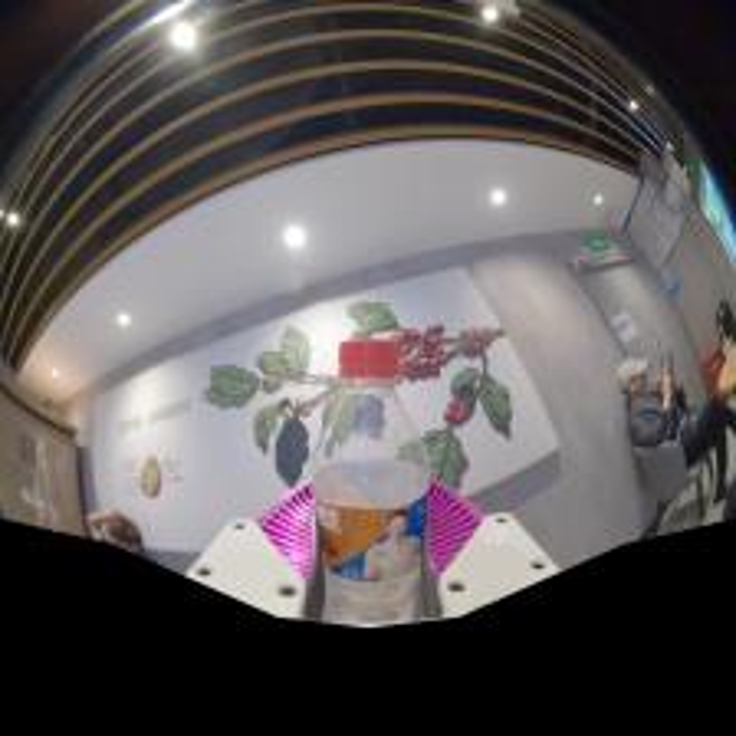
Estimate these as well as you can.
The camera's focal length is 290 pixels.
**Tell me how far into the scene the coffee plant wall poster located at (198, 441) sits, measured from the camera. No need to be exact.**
131 cm from the camera.

